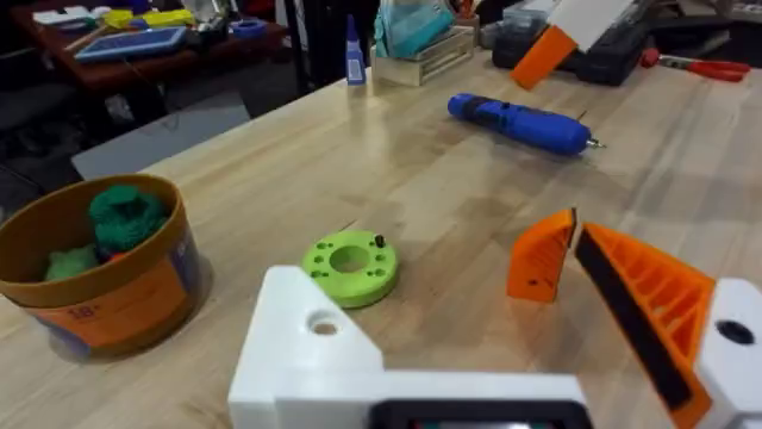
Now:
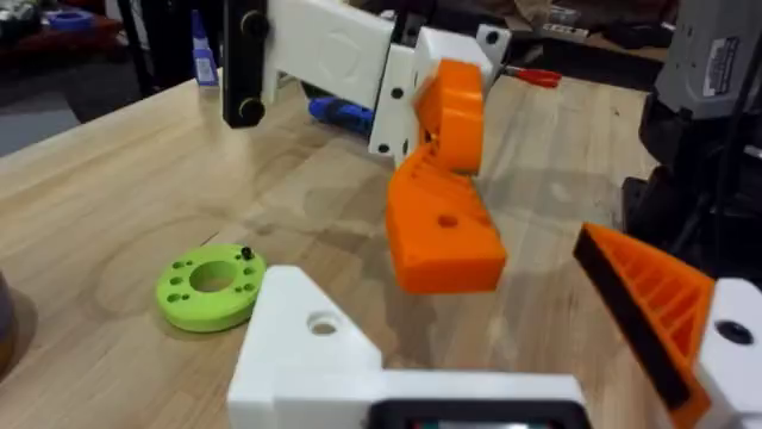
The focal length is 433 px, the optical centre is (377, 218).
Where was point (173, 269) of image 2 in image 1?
[317, 249]
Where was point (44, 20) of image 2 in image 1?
[230, 30]
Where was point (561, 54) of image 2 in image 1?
[754, 40]
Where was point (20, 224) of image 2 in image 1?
[206, 200]
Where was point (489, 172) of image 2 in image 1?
[641, 177]
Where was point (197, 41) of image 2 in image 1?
[349, 43]
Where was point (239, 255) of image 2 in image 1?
[373, 242]
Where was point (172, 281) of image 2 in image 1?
[315, 259]
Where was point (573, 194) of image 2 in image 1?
[750, 208]
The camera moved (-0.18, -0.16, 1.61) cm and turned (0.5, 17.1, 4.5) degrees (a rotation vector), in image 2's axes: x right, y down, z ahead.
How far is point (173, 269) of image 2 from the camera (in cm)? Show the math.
Match in image 1: (317, 249)
Lens distortion: small
Corrected for the turn = (317, 249) rotated by (-0.5, -17.1, -4.5) degrees = (178, 266)
Parallax in x = 178 − 173 = 5 px, too small to triangulate
Depth ≈ 36.5 cm
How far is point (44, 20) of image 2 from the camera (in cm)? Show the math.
Match in image 1: (230, 30)
Lens distortion: small
Corrected for the turn = (230, 30) rotated by (-0.5, -17.1, -4.5) degrees = (47, 22)
Parallax in x = 47 − 44 = 3 px, too small to triangulate
Depth ≈ 127.7 cm
